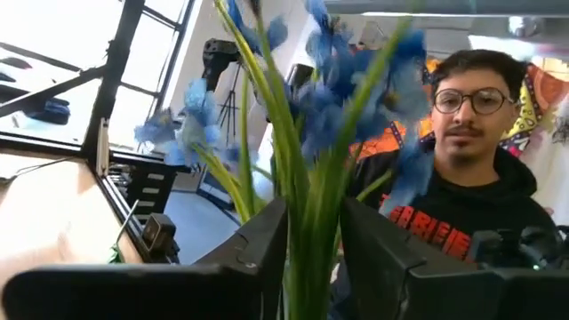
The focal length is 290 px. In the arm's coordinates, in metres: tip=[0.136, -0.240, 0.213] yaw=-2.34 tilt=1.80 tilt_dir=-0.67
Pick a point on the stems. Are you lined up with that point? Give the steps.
Stems: pixel (306, 213)
Where the gripper would land if it went straight down: (313, 213)
Gap right in the picture ≈ -0.004 m
Gap up in the picture ≈ -0.005 m
Picture right, in the arm's axes = (cos(yaw), sin(yaw)) = (cos(-2.34), sin(-2.34)) = (-0.696, -0.718)
Picture up, in the arm's axes = (-sin(yaw), cos(yaw)) = (0.718, -0.696)
Move = gap right × picture right + gap up × picture up = -0.004 × (-0.696, -0.718) + (-0.005) × (0.718, -0.696) = (-0.001, 0.006) m
Goal = tip + move = (0.136, -0.240) + (-0.001, 0.006) = (0.135, -0.234) m
Distance to move = √((-0.001)² + 0.006²) = 0.006 m
Lined up (within 0.02 m)? 0.006 < 0.02, so yes
